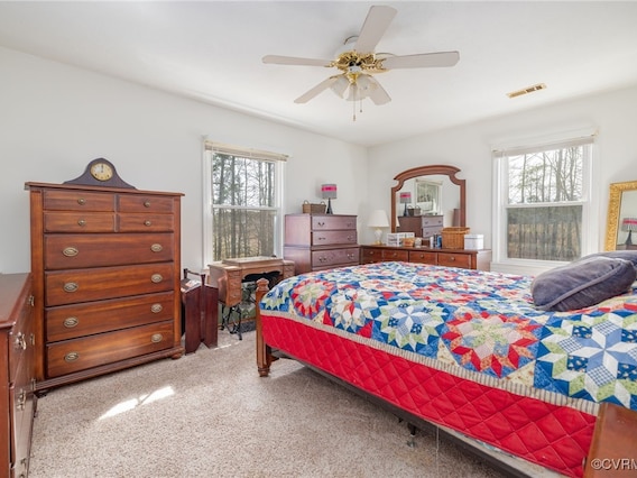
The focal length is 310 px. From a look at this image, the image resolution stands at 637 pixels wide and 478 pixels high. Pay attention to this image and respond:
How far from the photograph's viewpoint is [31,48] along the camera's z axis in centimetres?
233

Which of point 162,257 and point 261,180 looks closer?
point 162,257

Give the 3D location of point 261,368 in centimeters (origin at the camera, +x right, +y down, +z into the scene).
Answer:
(-44, 100, 236)

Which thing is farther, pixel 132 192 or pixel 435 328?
pixel 132 192

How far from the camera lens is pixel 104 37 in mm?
2203

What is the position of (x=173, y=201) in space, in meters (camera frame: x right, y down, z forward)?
(-1.26, -0.32, 2.60)

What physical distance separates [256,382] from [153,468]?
0.90m

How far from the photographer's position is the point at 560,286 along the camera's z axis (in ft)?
4.77

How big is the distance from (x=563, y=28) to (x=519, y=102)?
148 centimetres

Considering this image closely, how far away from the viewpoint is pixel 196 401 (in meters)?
2.03

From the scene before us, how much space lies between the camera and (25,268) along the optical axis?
246 cm

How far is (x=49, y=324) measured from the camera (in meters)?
2.05

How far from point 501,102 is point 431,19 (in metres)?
1.99

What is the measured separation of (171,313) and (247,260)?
1.13m

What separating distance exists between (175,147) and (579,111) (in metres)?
4.41

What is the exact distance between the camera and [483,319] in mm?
1374

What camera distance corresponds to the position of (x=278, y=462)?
4.96 ft

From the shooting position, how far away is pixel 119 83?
2.88m

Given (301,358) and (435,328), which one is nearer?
(435,328)

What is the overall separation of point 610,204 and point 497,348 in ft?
10.5

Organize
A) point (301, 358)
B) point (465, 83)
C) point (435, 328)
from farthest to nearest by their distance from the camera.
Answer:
point (465, 83), point (301, 358), point (435, 328)

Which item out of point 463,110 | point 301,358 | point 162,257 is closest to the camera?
point 301,358

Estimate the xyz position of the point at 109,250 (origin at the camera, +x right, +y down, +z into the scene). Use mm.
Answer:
(-1612, 90, 2294)
